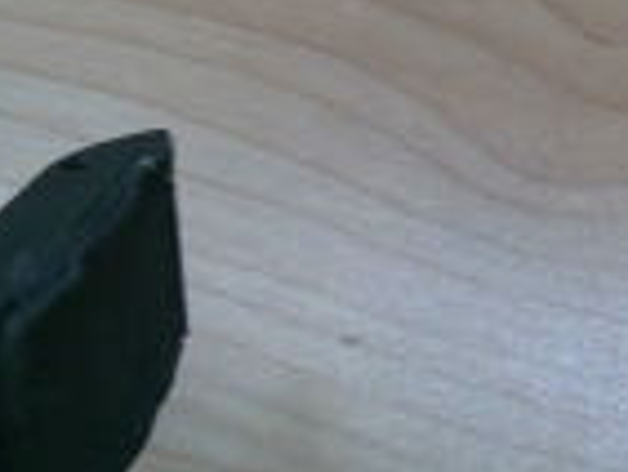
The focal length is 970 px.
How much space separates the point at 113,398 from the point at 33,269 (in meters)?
0.01

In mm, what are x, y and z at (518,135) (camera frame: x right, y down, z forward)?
(29, -14, 135)

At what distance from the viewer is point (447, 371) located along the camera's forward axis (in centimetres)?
12.4

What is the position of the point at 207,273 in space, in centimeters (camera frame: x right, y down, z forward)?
(-1.4, 0.5, 13.7)

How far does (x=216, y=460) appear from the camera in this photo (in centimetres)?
12.7

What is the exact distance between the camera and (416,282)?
130 millimetres

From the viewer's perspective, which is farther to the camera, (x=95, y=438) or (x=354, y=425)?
(x=354, y=425)

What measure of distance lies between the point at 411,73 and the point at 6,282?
0.274 feet

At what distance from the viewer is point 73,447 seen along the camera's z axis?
0.08 metres

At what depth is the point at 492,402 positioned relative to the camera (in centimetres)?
12.2

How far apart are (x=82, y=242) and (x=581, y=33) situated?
0.09 meters

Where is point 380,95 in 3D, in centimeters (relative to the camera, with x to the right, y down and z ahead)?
(1.0, -2.1, 14.2)

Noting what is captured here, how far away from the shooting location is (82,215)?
0.08 meters

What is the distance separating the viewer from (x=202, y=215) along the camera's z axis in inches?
5.54

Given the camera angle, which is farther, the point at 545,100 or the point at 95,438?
the point at 545,100

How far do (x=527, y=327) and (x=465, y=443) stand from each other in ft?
0.05

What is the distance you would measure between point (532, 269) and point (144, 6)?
0.249ft

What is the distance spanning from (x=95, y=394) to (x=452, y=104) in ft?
0.25

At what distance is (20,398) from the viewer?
0.07 m

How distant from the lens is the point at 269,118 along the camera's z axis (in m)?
0.14

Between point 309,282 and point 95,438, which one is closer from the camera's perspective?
point 95,438
